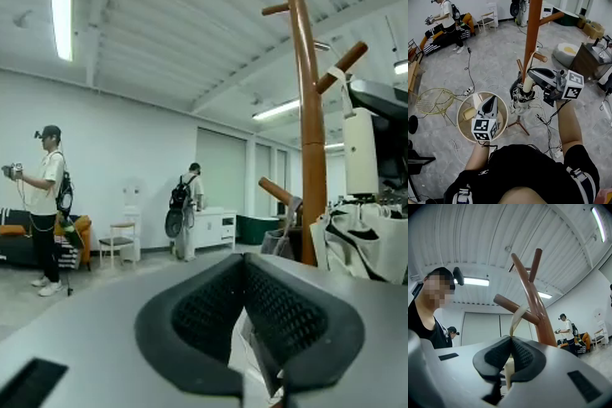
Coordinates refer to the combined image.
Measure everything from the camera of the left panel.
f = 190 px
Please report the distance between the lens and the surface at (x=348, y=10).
980mm
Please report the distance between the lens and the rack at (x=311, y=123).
223mm
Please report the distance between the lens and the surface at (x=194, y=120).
4712mm
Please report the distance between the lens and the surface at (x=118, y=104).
3715mm
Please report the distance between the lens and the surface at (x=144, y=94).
3755mm
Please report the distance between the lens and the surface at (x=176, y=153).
4583mm
